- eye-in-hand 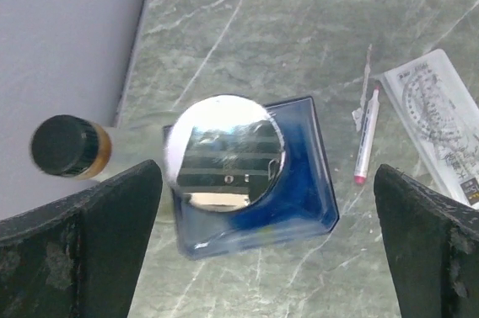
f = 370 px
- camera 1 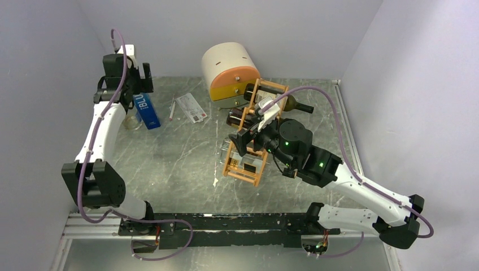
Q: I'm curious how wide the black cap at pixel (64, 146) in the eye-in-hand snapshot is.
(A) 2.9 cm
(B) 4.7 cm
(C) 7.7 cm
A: A
